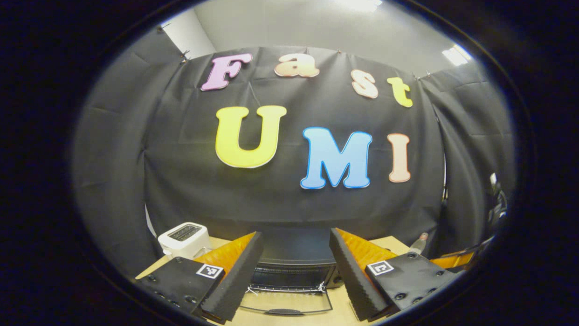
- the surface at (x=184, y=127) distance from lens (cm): 65.4
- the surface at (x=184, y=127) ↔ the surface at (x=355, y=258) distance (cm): 90.5
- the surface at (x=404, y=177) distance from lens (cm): 67.4
